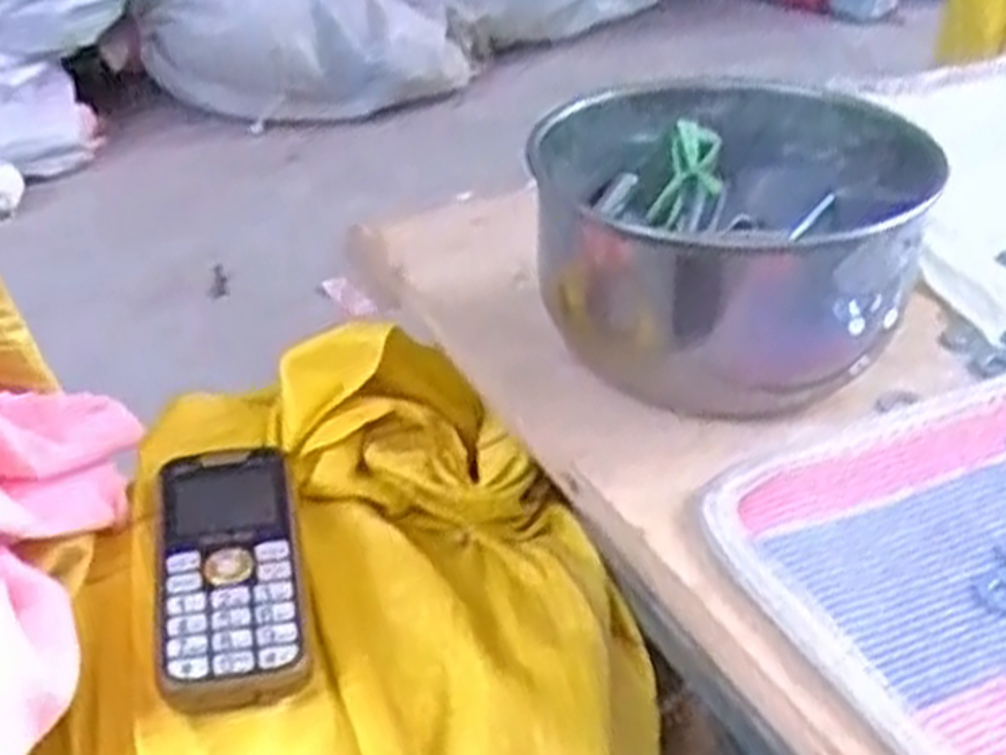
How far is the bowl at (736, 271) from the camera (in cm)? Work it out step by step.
Opposite edges: (528, 171), (950, 171)
Real span across the line of sight: about 18.4 cm
Apparent span = 950 - 528 = 422 px
Focal length: about 1270 px
Depth = focal length * real span / apparent span = 1270 * 18.4 / 422 = 55.4 cm
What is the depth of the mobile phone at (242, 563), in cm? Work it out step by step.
Opposite edges: (214, 452), (239, 707)
Real span across the line of sight: about 10.5 cm
Apparent span = sqrt((239 - 214)^2 + (707 - 452)^2) = 256 px
Depth = focal length * real span / apparent span = 1270 * 10.5 / 256 = 52.1 cm
